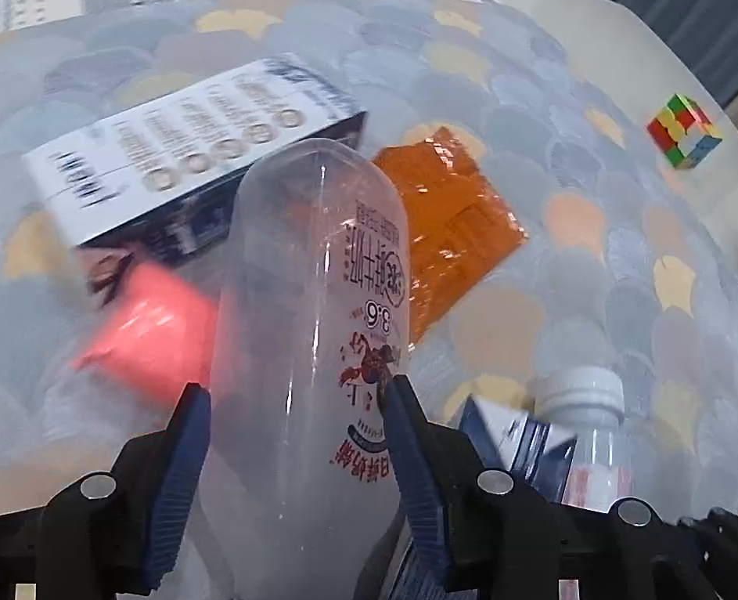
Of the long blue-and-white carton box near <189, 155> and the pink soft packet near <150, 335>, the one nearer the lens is the pink soft packet.
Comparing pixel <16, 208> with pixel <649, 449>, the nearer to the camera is pixel <16, 208>.
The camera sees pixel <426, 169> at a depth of 234 millimetres.
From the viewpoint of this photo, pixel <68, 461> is 130 millimetres away.
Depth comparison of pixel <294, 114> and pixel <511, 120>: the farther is pixel <511, 120>.
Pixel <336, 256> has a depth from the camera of 129 millimetres.
